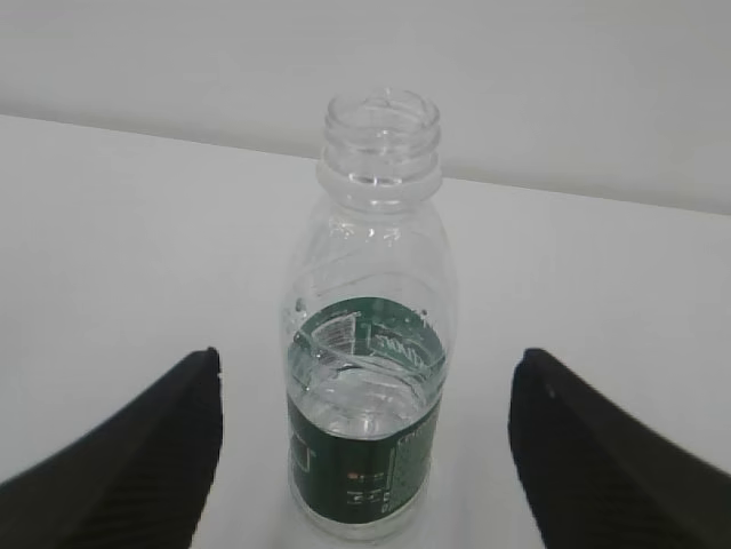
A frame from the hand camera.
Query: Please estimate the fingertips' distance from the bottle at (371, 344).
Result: 54 millimeters
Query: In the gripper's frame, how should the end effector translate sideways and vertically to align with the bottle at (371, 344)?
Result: 4 millimeters to the right, 25 millimeters down
